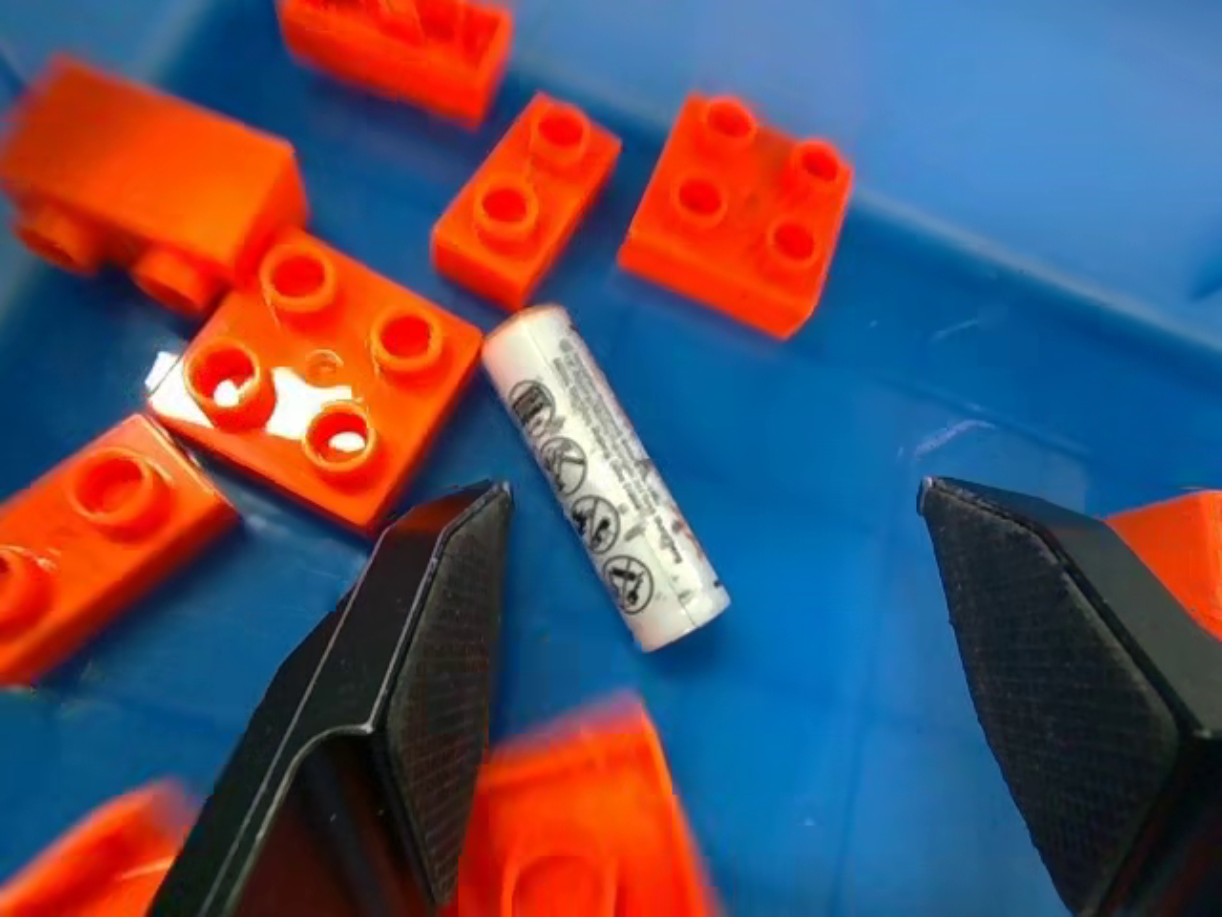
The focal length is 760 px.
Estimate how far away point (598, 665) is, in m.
0.11
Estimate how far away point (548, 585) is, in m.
0.11
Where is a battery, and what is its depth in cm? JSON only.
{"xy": [602, 476], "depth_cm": 10.5}
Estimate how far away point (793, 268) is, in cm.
12.1
